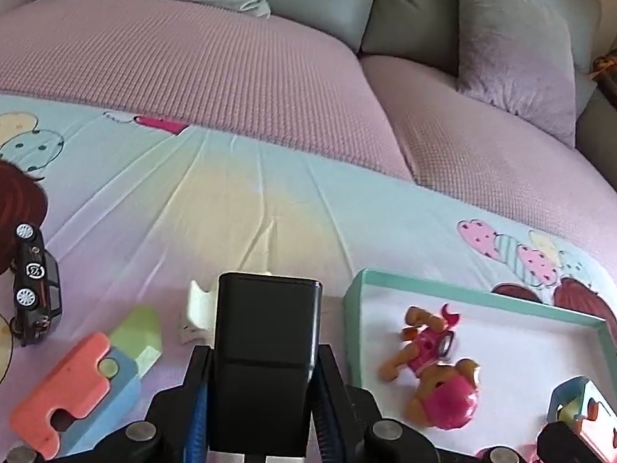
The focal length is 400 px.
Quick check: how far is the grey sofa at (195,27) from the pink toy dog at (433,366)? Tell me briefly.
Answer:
Approximately 0.580m.
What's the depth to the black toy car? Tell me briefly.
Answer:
Roughly 0.183m from the viewpoint.
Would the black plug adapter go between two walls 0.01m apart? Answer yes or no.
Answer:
no
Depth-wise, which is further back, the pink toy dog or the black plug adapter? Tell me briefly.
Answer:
I think the pink toy dog.
